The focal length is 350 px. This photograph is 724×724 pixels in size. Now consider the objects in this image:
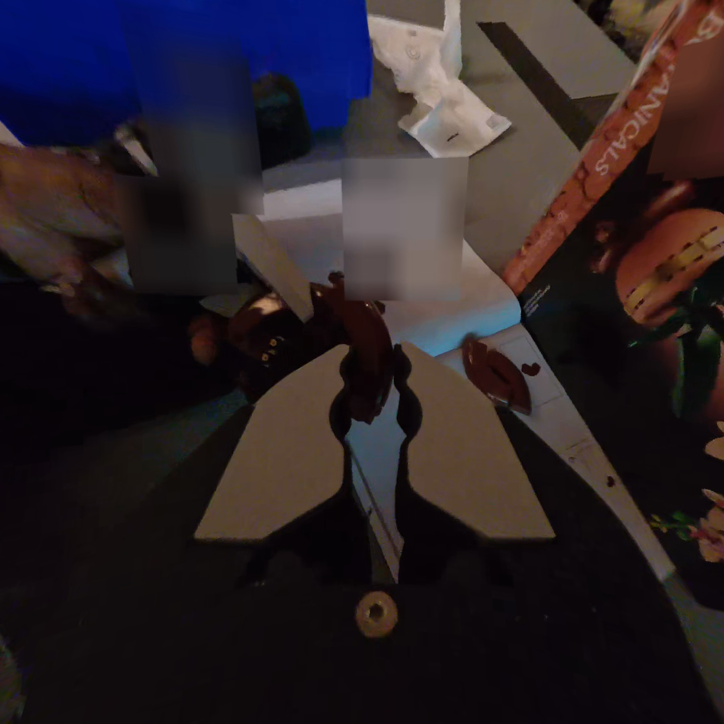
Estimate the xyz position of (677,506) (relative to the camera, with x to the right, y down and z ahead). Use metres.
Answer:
(0.192, 0.088, 0.199)

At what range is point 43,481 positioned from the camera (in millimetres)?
205

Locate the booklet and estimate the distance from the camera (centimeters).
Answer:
(449, 327), 26.3 centimeters

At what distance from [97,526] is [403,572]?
17.4cm

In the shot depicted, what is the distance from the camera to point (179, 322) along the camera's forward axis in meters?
0.202

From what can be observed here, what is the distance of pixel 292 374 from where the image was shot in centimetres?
10.7

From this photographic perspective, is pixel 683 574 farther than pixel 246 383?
Yes

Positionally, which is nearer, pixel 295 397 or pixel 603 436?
pixel 295 397

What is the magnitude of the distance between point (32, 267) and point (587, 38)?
2.299ft

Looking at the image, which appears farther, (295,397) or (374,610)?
(295,397)

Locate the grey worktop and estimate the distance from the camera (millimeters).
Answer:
(548, 40), 477 millimeters

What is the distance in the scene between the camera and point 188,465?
7.8cm

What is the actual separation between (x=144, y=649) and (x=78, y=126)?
1.246 ft

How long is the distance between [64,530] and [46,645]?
5.2 centimetres

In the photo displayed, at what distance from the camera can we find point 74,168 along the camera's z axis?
0.557 ft

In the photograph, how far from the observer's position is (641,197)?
0.570 feet

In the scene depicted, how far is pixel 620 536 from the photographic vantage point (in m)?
0.060

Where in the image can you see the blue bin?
[144, 40]

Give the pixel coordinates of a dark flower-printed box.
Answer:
(683, 363)

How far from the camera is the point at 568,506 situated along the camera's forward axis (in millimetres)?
65

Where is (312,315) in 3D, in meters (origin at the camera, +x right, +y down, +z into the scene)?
(-0.021, -0.019, 0.151)

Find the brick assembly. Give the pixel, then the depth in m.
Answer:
[323, 300], 0.155 m
